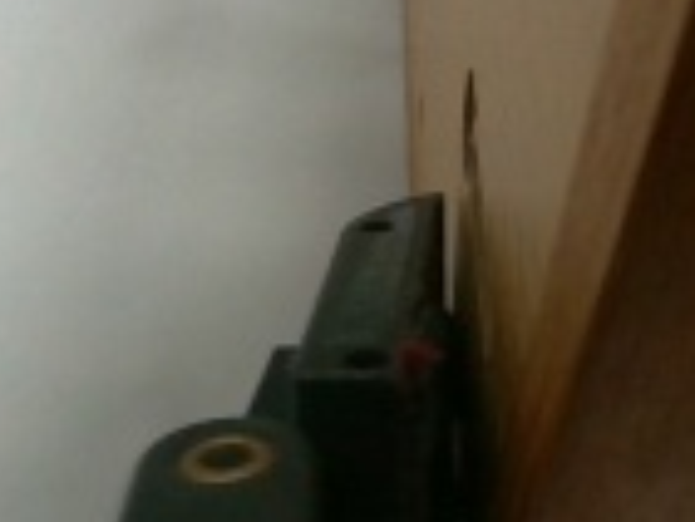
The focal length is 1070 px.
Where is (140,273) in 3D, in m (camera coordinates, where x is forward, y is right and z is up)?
(0.155, -0.028, -0.002)

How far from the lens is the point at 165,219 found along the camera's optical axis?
0.162m

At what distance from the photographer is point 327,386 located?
75 millimetres

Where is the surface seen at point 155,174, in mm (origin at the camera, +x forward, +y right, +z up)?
(167, -28, 13)

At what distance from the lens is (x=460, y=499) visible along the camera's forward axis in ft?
0.278

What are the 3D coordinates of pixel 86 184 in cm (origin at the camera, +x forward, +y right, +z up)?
(16.4, -3.7, 1.1)

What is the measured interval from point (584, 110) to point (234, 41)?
14.5 cm

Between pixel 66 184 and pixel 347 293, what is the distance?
0.088 metres

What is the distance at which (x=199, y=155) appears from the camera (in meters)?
0.171

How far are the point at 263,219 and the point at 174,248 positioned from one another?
0.047 feet

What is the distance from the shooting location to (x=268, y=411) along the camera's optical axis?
3.27 inches

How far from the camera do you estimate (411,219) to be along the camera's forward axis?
9.8 centimetres

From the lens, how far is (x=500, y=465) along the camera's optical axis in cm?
7.1

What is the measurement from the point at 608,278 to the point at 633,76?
10 millimetres

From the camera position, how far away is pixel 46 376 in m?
0.142

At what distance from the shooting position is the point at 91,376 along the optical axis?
0.471 feet
